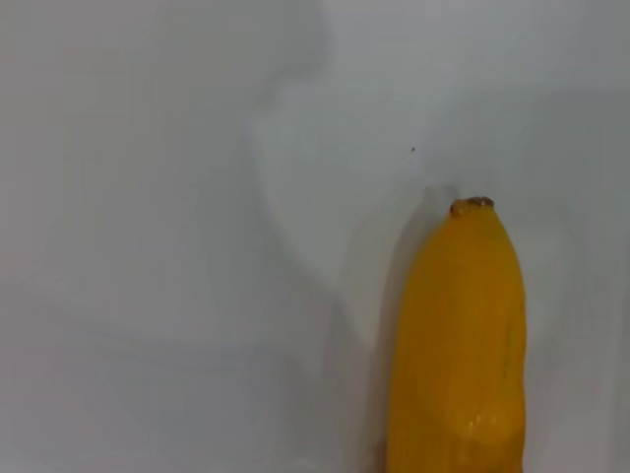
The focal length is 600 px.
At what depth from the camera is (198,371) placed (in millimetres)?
195

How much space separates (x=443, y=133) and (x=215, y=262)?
9.4 cm

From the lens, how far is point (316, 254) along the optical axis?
0.205 meters

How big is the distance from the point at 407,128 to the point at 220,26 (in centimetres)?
7.2

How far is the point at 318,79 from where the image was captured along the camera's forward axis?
20.3cm

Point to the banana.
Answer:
(458, 345)

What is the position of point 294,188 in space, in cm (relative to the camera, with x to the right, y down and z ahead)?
(-0.5, -1.7, 20.2)

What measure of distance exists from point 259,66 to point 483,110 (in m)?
0.085

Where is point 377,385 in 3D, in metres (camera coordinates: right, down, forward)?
(0.024, 0.052, 0.213)

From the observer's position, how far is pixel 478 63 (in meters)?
0.221

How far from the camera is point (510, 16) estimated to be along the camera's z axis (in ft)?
0.739

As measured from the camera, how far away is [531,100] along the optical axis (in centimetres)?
22.8

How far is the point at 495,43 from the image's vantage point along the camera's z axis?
0.733 ft

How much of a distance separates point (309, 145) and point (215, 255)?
1.92 inches

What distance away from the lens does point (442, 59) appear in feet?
0.712
